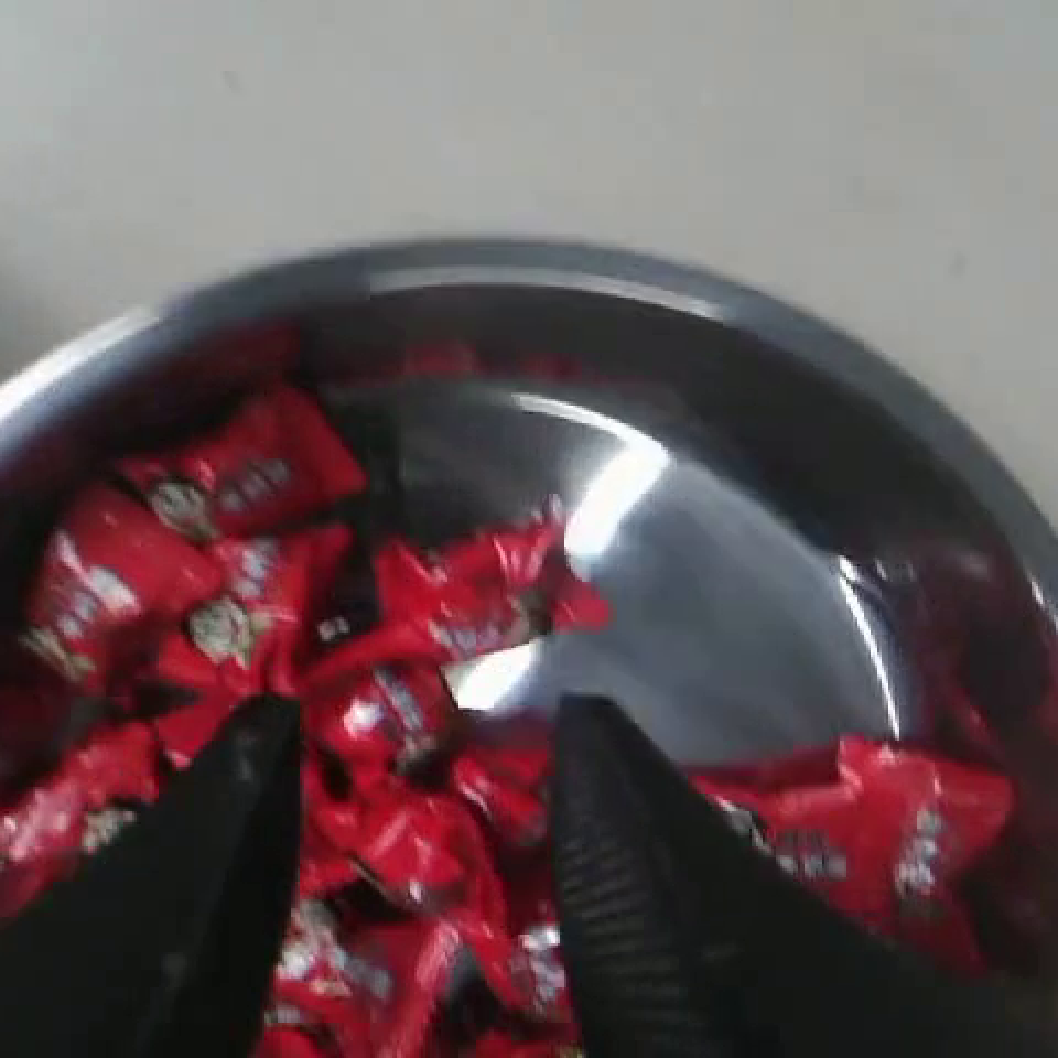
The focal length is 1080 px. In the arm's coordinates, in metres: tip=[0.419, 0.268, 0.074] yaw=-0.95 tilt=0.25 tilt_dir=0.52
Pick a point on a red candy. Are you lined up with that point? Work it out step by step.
Red candy: at (276, 463)
Spot straight below the gripper: (416, 616)
Gap right in the image ≈ -0.026 m
Gap up in the image ≈ 0.027 m
Image right, in the arm's axes = (cos(yaw), sin(yaw)) = (cos(-0.95), sin(-0.95)) = (0.582, -0.813)
Image up, in the arm's axes = (-sin(yaw), cos(yaw)) = (0.813, 0.582)
Move = gap right × image right + gap up × image up = -0.026 × (0.582, -0.813) + 0.027 × (0.813, 0.582) = (0.007, 0.037) m
New position = tip + move = (0.419, 0.268) + (0.007, 0.037) = (0.426, 0.305) m
Length of the move = √(0.007² + 0.037²) = 0.038 m
Lined up (within 0.02 m)? 0.038 ≥ 0.02, so no
